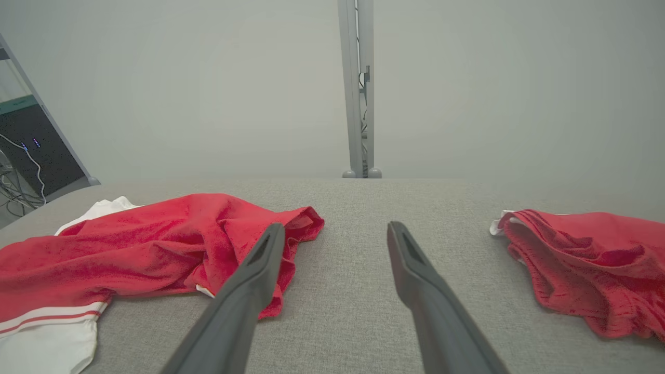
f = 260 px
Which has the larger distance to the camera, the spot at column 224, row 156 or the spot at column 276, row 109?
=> spot at column 224, row 156
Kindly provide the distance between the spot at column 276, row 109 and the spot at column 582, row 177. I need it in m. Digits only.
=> 0.818
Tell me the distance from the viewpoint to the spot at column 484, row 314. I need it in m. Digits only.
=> 0.209
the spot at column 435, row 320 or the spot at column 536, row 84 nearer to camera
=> spot at column 435, row 320
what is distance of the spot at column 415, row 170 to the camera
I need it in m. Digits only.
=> 0.716
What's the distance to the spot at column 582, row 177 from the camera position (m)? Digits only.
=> 0.637
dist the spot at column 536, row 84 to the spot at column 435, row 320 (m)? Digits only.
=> 0.711
